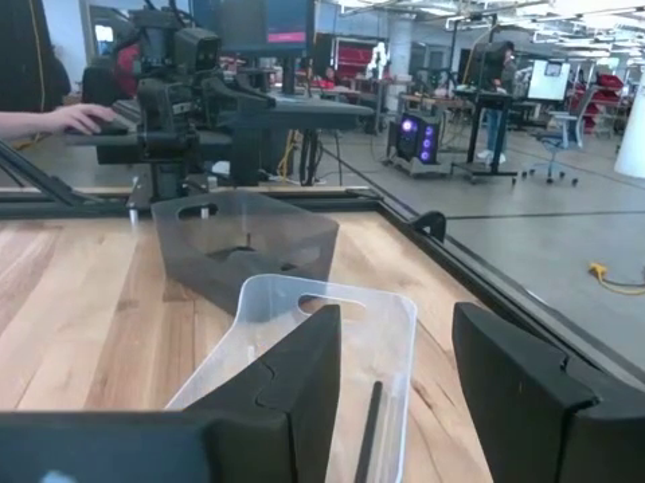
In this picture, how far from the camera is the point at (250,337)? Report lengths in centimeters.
36.5 cm
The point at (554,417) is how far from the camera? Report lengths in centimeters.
5.9 cm
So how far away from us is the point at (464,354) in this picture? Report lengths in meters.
0.094 m
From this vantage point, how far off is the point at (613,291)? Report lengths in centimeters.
245.8 cm
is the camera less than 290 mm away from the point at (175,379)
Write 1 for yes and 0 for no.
0
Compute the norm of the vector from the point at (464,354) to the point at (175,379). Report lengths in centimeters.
32.5 cm
